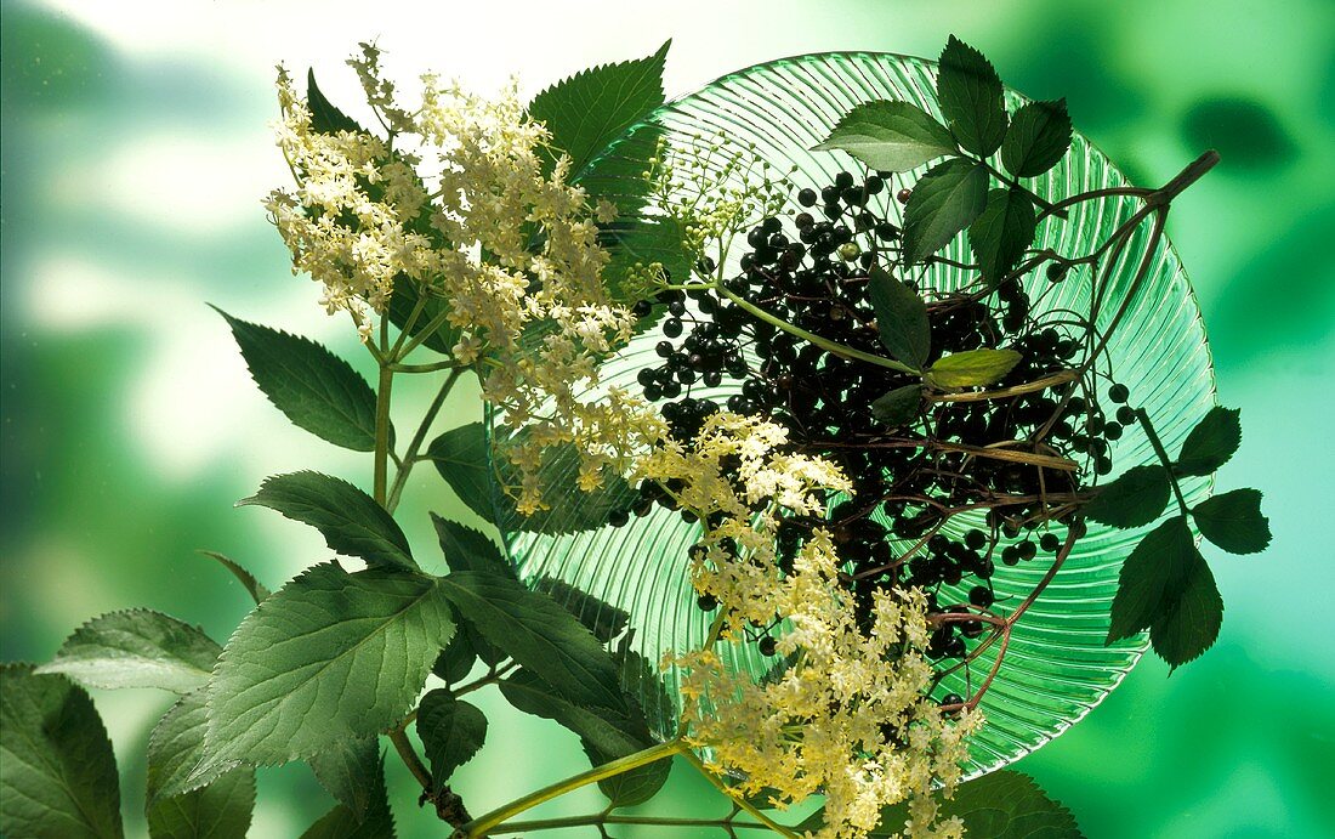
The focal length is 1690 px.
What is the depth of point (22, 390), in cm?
63.2
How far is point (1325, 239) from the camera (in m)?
0.721
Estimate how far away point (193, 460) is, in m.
0.669
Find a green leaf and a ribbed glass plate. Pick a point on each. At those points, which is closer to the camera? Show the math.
Green leaf: at (324, 663), depth: about 50.3 cm
Ribbed glass plate: at (1137, 357), depth: about 59.9 cm
Comparison: 50.3 < 59.9
Closer to the camera: green leaf
